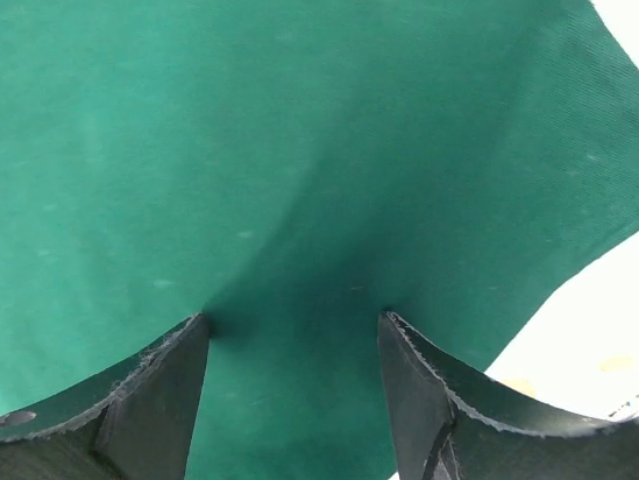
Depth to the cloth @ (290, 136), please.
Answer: 0.14 meters.
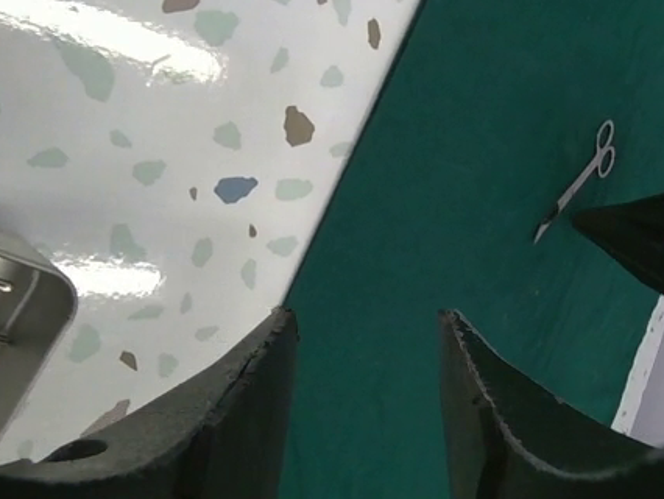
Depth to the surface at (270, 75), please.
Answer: 0.24 meters.
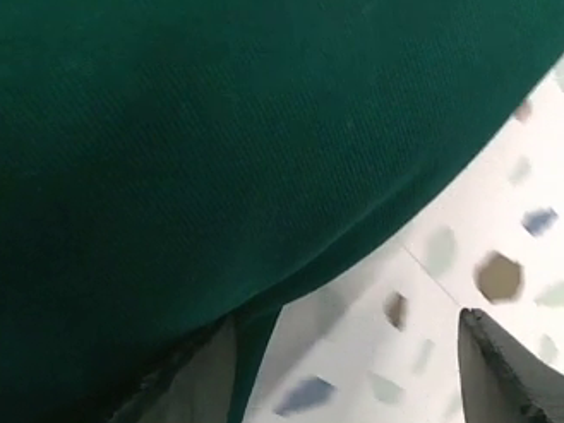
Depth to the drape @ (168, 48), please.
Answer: 0.11 meters.
